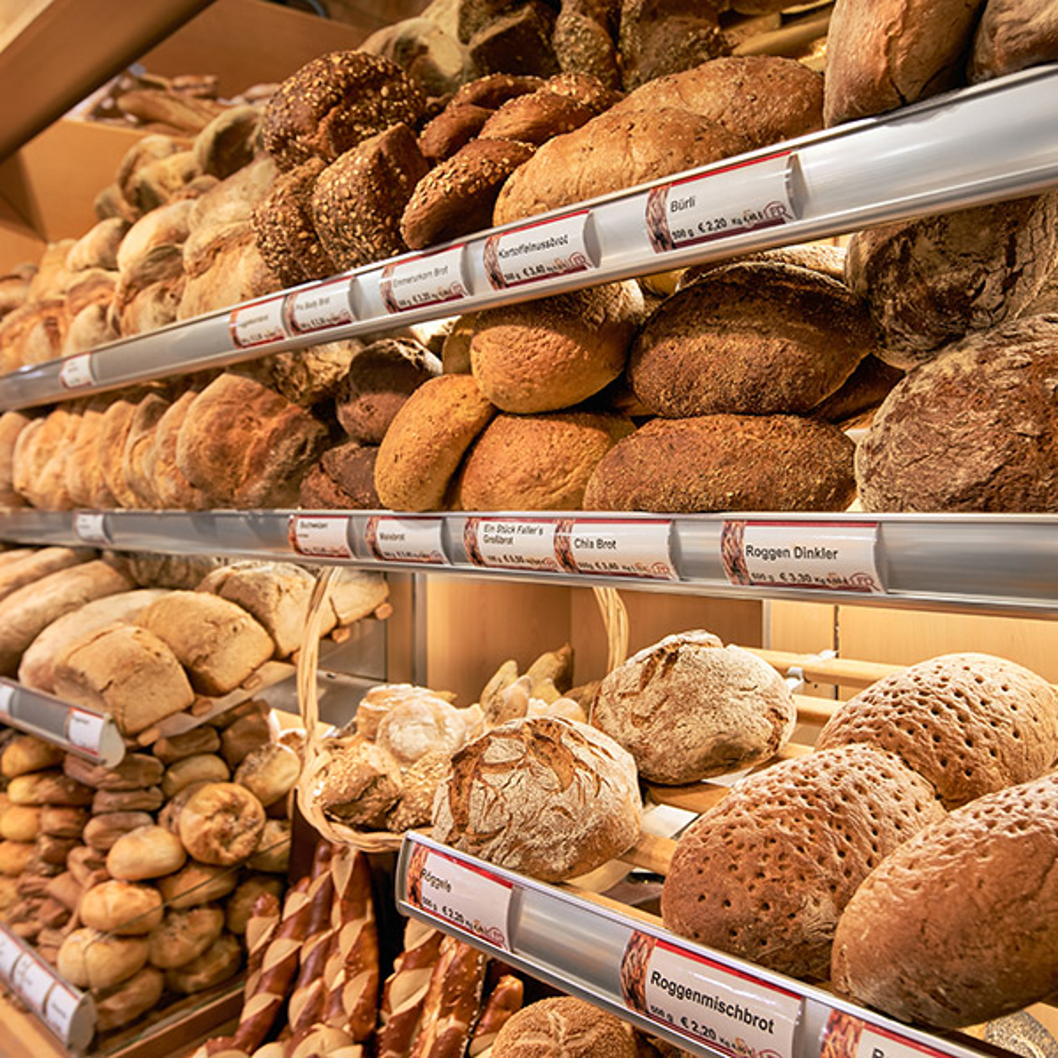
Q1. please estimate depth for the price tag holder at x=803, y=554
In centimeters, please.
A1. roughly 94.6cm

Q2. How long is the price tag holder at x=803, y=554 from one end to the other? In centimeters, please.
A2. roughly 10.0cm

Q3. Before I go further, how long is the small bread bun at x=145, y=854? In centimeters, please.
A3. roughly 9.5cm

